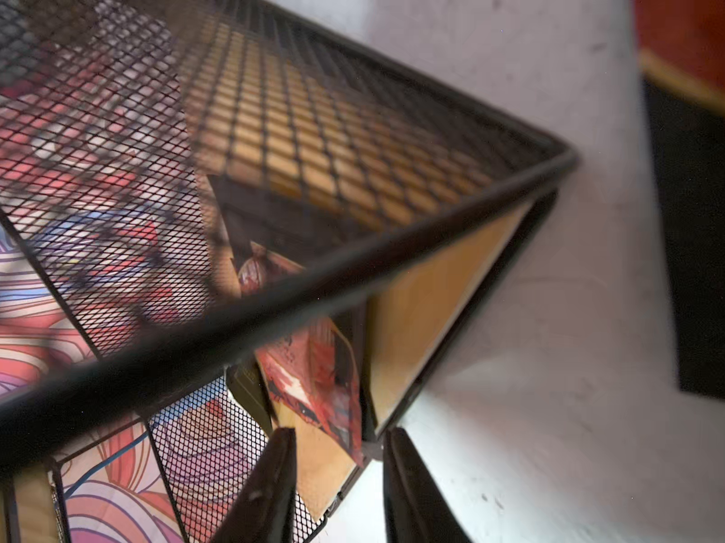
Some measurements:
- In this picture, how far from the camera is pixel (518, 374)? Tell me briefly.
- The depth of pixel (518, 374) is 7.5 centimeters.
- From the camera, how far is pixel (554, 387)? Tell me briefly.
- The estimated depth of pixel (554, 387) from the camera is 6.9 centimeters.
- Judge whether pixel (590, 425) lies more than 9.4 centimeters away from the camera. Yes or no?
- No
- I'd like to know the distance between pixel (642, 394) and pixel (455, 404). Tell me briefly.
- Between pixel (642, 394) and pixel (455, 404), the distance is 4.7 centimeters.
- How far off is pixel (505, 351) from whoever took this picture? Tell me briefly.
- Looking through the camera, pixel (505, 351) is about 7.5 centimeters away.
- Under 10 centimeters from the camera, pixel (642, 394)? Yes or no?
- Yes
